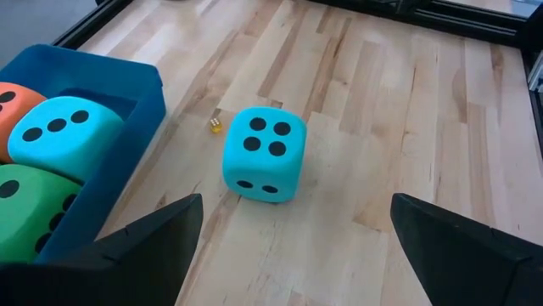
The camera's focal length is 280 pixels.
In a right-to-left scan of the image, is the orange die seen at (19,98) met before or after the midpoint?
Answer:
After.
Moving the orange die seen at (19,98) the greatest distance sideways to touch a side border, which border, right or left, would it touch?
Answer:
Right.
